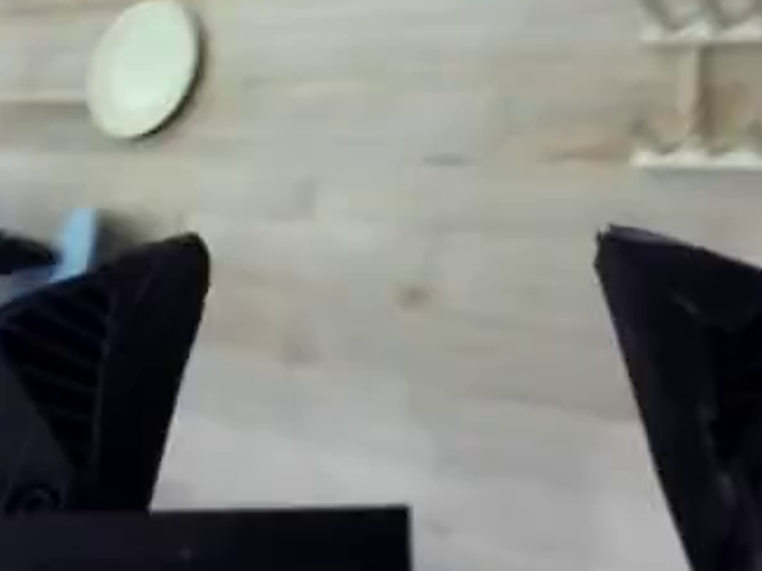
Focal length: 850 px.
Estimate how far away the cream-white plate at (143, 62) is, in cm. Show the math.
True size ≈ 11.5 cm
Opposite edges: (110, 135), (176, 3)
Size in the image = √((176 − 110)² + (135 − 3)²) = 148 px
Distance from the camera = focal length × true size ÷ size in the image = 850 × 11.5 ÷ 148 = 66.0 cm
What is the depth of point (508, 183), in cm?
49.2
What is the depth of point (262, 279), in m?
0.57
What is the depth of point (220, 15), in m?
0.65
